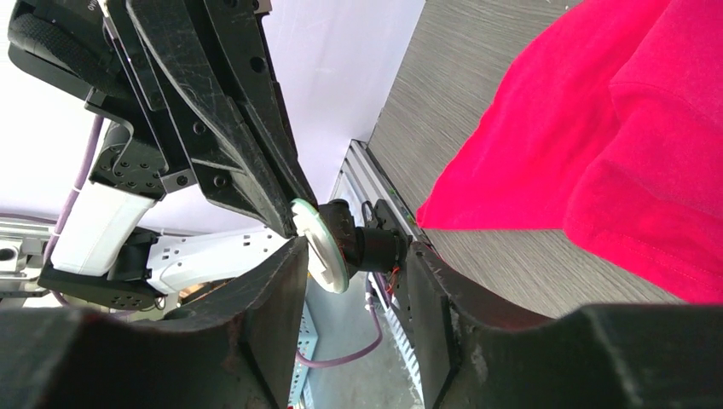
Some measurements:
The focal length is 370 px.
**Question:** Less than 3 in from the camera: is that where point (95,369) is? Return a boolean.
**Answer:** true

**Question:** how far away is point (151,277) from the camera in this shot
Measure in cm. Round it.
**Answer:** ~45 cm

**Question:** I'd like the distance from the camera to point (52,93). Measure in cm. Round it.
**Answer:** ~55 cm

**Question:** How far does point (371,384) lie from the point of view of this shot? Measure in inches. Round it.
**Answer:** ~22 in

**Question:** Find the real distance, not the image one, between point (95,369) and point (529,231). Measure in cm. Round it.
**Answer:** ~35 cm

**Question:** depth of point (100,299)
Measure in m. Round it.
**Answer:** ~0.43 m

